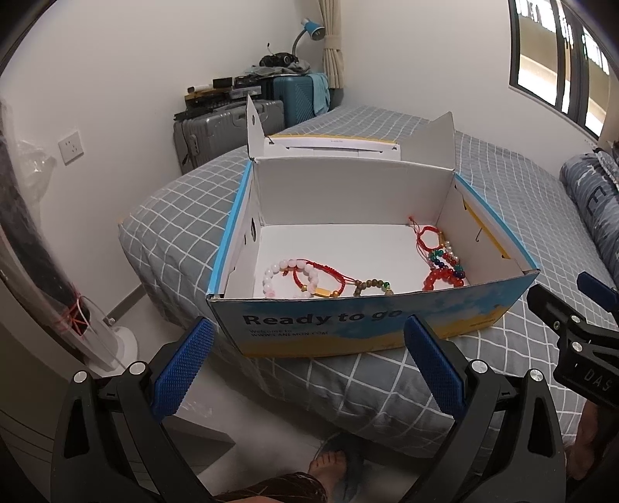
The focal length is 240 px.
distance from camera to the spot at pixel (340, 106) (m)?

The spot at pixel (340, 106) sits about 1.182 m away.

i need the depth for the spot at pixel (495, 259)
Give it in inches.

It's roughly 9.9 in from the lens.

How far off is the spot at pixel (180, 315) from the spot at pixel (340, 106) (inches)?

52.1 in or so.

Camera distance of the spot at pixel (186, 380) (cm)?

The camera is 7.9 cm from the spot at pixel (186, 380).

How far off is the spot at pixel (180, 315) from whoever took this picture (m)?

About 0.385 m.

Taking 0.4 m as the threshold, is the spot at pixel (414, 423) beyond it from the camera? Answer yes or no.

no

